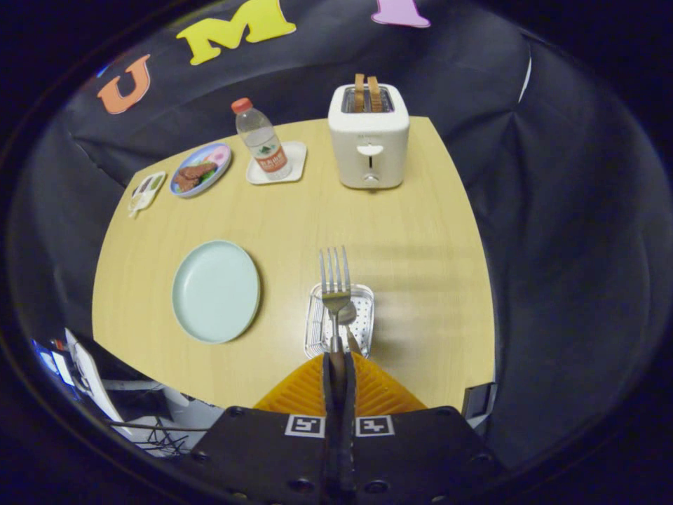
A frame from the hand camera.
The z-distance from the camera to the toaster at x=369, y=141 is two hundred eighty-nine millimetres.
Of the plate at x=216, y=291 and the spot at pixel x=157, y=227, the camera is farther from the spot at pixel x=157, y=227.
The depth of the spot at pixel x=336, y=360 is one hundred twenty-four millimetres.
